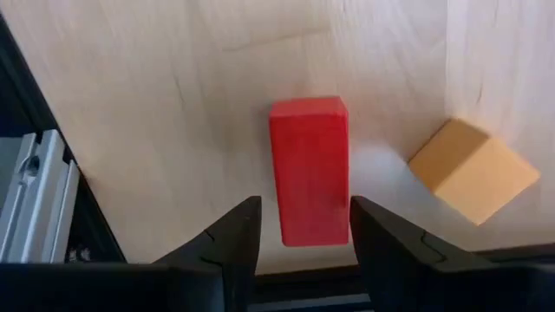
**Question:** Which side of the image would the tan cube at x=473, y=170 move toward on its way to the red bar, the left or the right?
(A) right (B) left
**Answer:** (B)

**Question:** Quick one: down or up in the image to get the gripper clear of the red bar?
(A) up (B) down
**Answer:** (B)

